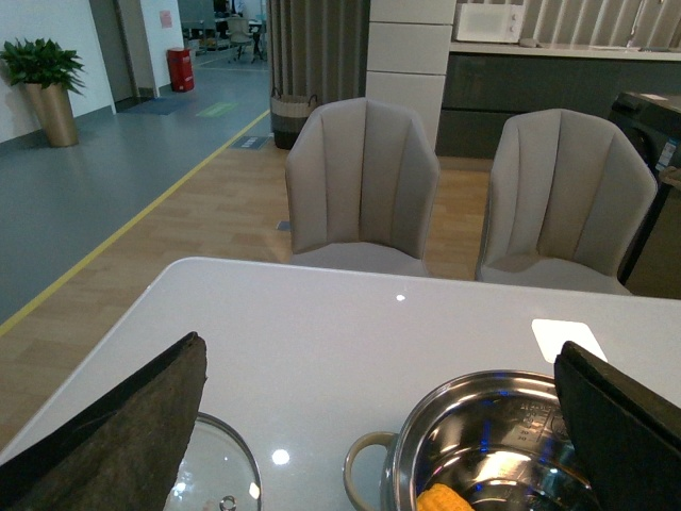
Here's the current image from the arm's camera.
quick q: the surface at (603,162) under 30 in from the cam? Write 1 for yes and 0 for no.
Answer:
0
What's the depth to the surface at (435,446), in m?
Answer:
Estimated at 0.369 m.
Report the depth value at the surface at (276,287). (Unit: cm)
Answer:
About 76.2 cm.
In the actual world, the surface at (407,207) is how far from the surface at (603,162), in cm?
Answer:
Estimated: 59.3 cm.
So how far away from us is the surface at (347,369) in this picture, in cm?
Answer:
I'd say 59.7 cm.
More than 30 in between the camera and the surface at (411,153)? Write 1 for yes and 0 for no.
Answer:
1
